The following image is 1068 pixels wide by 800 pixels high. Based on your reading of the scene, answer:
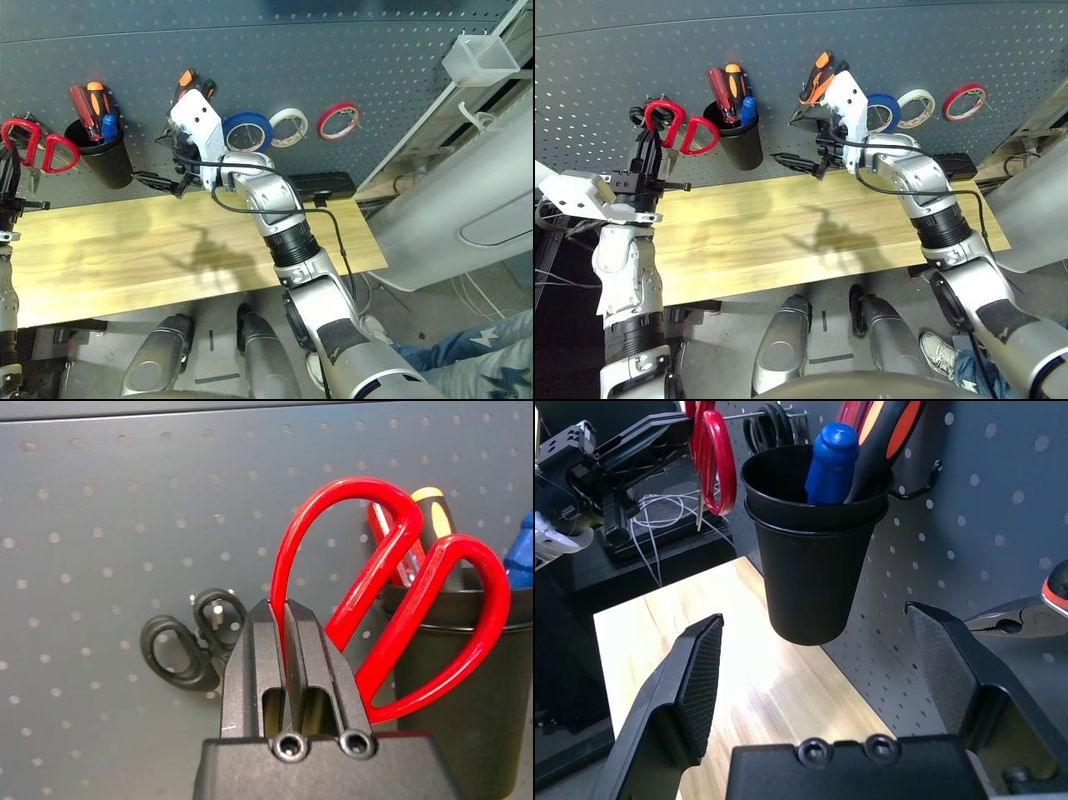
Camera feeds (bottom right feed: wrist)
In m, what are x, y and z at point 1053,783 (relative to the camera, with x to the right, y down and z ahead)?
(0.049, 0.035, 0.062)

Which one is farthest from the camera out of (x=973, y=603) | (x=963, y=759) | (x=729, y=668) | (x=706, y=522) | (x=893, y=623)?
(x=706, y=522)

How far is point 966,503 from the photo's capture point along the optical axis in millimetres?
189

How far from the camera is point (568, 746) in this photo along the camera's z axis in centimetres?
97.2

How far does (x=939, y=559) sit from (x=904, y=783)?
7.64 inches

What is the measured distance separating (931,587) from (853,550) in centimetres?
8.4

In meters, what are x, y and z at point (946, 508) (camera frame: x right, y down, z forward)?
(0.093, -0.057, 0.203)

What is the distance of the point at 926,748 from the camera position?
6.2 cm

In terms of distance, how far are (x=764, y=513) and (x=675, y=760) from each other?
0.134 m

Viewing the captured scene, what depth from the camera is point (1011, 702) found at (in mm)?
74

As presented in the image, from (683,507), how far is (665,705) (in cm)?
91.5

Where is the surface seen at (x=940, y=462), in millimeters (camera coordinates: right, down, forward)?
(85, -82, 192)

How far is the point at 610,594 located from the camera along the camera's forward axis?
0.823m

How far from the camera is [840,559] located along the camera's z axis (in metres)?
0.195

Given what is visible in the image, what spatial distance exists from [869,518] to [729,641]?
34.9 cm

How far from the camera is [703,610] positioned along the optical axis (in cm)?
53.5

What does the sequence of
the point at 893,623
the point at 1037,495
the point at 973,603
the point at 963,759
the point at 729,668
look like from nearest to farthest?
the point at 963,759
the point at 1037,495
the point at 973,603
the point at 893,623
the point at 729,668

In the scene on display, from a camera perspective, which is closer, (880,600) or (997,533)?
(997,533)

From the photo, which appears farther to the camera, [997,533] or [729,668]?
[729,668]

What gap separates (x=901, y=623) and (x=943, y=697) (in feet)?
0.653

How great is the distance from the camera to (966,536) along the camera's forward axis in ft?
0.650

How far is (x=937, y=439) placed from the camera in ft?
0.616

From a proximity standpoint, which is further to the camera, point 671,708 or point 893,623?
point 893,623
